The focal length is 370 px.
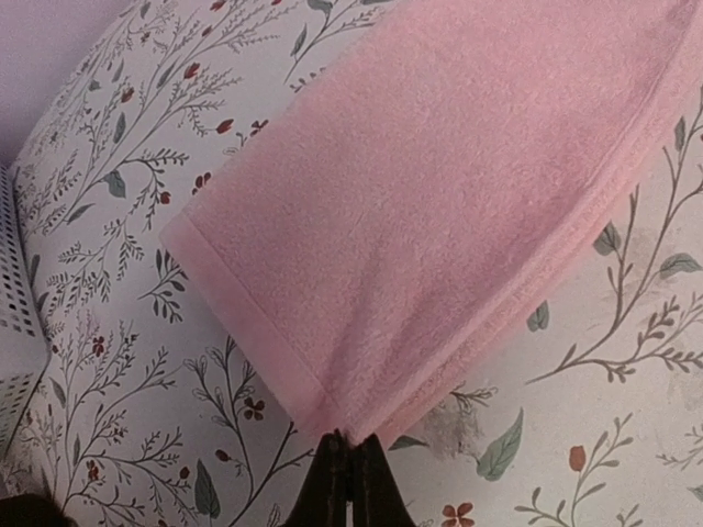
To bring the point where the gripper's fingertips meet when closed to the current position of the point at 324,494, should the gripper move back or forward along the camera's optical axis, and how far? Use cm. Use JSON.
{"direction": "back", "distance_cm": 3.0}

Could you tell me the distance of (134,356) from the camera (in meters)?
0.19

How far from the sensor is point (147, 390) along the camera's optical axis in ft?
0.60

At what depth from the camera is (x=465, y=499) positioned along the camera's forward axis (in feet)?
0.41

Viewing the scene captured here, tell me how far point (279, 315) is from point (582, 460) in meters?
0.15

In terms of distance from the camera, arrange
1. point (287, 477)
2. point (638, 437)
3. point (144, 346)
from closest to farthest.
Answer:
point (638, 437)
point (287, 477)
point (144, 346)

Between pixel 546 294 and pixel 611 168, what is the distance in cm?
6.5

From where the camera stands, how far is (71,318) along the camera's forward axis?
0.22m

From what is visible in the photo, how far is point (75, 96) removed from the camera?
0.30 meters

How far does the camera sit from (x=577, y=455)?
116mm

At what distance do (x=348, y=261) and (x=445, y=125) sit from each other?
7.7cm

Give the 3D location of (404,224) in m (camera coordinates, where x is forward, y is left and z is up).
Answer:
(0.159, -0.024, 0.015)

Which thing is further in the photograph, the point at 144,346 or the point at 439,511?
the point at 144,346

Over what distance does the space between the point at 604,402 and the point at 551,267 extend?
2.37 inches

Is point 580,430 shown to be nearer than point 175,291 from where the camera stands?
Yes

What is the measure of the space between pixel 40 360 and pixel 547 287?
1.064 ft

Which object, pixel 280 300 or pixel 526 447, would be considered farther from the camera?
pixel 280 300

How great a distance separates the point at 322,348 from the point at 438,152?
0.331 feet

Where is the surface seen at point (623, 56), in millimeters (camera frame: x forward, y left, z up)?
(138, -142, 104)

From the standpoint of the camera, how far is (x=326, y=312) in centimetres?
16.1

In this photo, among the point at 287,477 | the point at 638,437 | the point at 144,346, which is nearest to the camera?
the point at 638,437

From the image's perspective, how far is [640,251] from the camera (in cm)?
12.5

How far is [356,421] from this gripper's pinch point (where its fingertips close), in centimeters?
5.6

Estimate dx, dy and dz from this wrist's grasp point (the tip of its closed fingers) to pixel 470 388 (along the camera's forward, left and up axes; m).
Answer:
(0.043, -0.048, 0.001)

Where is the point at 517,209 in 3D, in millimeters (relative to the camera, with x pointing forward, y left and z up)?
(144, -70, 21)

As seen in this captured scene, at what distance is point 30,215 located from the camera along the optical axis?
0.903 feet

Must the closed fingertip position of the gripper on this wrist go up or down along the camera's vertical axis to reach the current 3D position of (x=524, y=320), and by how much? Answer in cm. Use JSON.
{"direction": "up", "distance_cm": 2.7}
